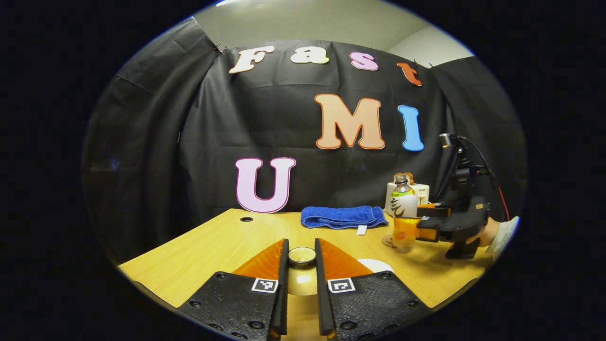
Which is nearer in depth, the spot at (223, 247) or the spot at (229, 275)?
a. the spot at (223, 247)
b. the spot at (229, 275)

b.

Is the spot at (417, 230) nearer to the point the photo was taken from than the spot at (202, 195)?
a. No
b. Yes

b.

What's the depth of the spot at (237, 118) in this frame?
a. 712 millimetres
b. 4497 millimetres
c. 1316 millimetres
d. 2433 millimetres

a.

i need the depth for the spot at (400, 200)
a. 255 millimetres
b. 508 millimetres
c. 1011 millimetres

a.

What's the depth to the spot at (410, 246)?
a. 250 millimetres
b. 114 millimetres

a.

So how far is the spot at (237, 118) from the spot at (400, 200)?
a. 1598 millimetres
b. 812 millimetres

b.

